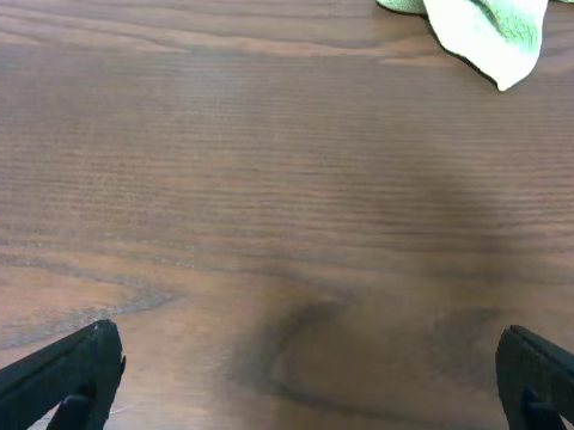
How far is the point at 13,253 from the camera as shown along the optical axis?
0.20 meters

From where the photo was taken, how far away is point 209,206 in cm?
21.8

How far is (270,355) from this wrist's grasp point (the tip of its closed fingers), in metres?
0.09

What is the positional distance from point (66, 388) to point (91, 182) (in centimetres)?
17.2

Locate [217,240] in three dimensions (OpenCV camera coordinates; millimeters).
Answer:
(-37, 14, 207)

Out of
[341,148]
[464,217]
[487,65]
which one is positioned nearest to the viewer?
[464,217]

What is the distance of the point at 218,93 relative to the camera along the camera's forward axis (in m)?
0.26

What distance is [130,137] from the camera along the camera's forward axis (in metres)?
0.24

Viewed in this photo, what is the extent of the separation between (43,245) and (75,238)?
0.02m

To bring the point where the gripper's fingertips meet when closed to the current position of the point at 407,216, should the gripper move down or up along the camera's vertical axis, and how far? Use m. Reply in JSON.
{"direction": "up", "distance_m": 0.033}

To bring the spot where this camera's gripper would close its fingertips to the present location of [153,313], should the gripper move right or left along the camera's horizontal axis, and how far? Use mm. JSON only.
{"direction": "left", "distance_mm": 68}

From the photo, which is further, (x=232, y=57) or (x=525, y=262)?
(x=232, y=57)

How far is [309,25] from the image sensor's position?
29.5 centimetres

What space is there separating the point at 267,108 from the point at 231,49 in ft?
0.21

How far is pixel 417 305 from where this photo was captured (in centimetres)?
18.9

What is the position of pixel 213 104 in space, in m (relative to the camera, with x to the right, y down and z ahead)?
(-0.048, -0.072, 0.255)

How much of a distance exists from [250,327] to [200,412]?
41 mm

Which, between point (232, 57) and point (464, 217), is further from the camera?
point (232, 57)

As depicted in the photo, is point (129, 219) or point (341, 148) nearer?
point (129, 219)

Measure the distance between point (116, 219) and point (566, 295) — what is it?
23.9 cm

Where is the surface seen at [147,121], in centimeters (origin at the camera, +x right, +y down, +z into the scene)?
(-8.8, -5.9, 24.8)

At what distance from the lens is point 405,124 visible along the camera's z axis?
247 mm

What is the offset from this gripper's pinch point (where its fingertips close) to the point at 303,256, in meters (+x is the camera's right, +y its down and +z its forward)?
(0.004, -0.013, 0.108)

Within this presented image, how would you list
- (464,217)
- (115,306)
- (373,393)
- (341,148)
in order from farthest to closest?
(341,148)
(464,217)
(115,306)
(373,393)

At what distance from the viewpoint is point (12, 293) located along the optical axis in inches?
7.63

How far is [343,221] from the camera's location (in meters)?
0.21

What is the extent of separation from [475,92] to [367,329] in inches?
7.23
